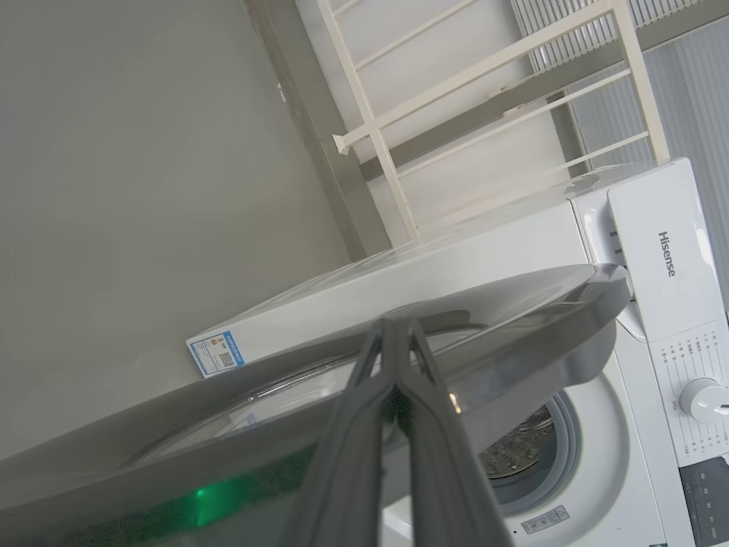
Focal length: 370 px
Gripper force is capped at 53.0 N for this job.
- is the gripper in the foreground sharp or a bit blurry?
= a bit blurry
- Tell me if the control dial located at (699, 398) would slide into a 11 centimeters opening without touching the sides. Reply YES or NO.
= YES
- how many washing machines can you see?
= one
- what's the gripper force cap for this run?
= The gripper force is capped at 53.0 N.
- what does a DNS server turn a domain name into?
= an IP address
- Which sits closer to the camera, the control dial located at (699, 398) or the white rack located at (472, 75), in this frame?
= control dial
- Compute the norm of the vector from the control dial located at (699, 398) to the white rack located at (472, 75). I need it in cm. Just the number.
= 102.8
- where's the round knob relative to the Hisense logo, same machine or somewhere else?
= The knob is on the same machine's front panel as the Hisense logo.
